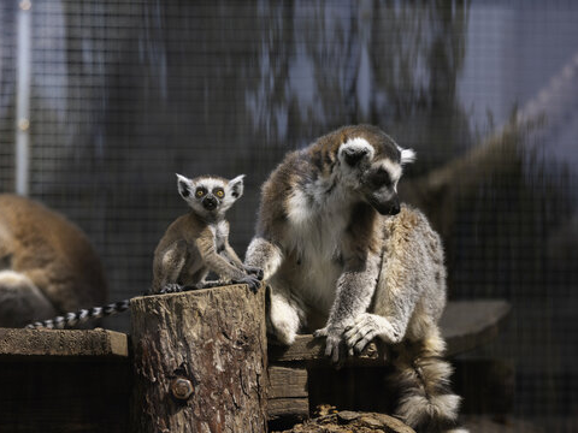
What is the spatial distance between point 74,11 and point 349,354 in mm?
3564

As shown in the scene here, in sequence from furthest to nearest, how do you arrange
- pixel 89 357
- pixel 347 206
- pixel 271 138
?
pixel 271 138 → pixel 347 206 → pixel 89 357

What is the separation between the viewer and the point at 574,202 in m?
5.32

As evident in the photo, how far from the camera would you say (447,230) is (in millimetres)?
5313

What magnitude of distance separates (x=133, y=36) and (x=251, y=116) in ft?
3.37

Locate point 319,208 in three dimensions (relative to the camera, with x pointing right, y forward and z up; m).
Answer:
(0.13, 3.18, 0.03)

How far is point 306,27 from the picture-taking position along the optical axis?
5.35 m

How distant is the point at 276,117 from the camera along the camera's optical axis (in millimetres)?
5191

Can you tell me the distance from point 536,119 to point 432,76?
78 cm

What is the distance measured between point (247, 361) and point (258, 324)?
142mm

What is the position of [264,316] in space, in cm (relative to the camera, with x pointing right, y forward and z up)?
(-9, 275, -37)

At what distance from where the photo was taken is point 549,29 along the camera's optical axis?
17.6 ft

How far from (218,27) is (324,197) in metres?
2.65

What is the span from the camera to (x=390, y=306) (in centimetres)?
308

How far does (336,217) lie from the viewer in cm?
321

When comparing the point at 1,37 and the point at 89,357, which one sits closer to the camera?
the point at 89,357

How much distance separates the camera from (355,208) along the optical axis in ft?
10.7

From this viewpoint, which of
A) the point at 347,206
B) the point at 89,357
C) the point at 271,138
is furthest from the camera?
the point at 271,138

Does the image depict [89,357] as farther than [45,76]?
No

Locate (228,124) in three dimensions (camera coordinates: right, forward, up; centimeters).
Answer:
(-43, 528, 65)

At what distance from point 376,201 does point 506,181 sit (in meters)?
2.54

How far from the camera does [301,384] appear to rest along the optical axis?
2.88 meters
